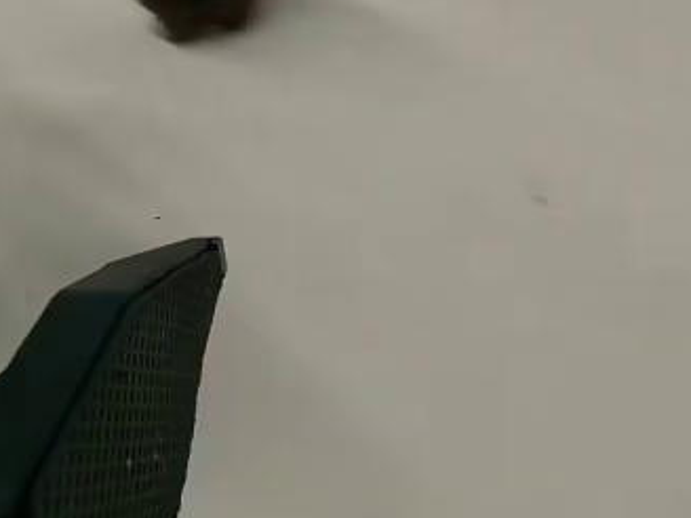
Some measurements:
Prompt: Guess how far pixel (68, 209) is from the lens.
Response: 0.320 metres.

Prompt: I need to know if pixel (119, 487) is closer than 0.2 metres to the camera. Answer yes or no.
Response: Yes.

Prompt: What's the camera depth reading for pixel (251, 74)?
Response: 0.378 metres.

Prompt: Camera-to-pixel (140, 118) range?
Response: 0.361 metres.

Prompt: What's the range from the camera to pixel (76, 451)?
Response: 0.066 metres.

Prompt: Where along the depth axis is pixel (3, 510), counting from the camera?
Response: 0.059 metres.

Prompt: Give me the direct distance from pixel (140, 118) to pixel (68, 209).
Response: 0.060 metres.

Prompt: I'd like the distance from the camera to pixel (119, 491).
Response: 0.073 metres.

